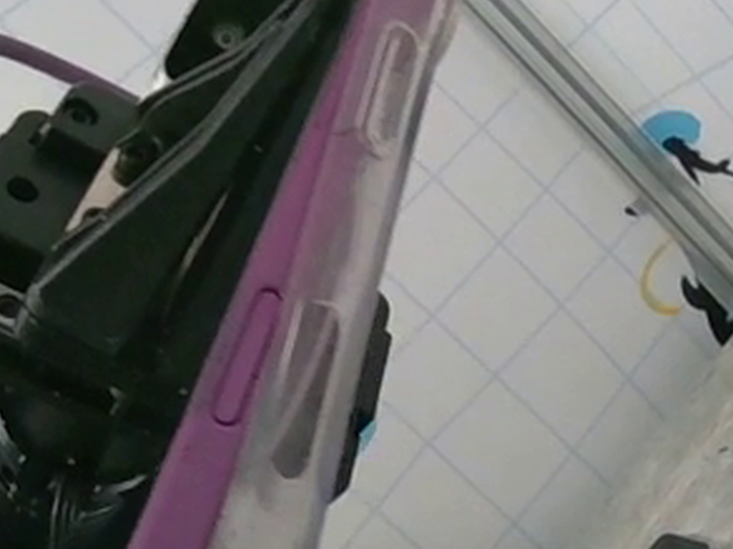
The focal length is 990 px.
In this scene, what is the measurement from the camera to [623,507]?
74.9 centimetres

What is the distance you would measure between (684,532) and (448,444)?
23.9 cm

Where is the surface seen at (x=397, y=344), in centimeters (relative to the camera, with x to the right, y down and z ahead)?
(2.8, 6.0, 84.1)

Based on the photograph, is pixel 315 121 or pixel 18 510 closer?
pixel 315 121

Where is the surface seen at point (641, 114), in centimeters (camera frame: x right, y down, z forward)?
(24.9, -14.5, 87.9)

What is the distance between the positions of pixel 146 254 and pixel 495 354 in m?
0.701

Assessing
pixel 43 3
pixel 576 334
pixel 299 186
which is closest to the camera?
pixel 299 186

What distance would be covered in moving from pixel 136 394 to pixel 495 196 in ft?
2.327

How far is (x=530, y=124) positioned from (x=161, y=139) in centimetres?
72.6

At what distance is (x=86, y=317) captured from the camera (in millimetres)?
186

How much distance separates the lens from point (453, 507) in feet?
2.723

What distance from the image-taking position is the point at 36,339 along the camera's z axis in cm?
19.4

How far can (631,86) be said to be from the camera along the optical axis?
86.4 cm

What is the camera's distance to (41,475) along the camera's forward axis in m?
0.240

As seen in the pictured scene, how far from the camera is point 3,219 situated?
21.0 centimetres

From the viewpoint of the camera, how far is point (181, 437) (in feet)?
0.345

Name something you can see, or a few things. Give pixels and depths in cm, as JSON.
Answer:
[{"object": "phone case", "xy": [274, 327], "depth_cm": 11.2}]

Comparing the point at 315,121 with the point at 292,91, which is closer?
the point at 315,121
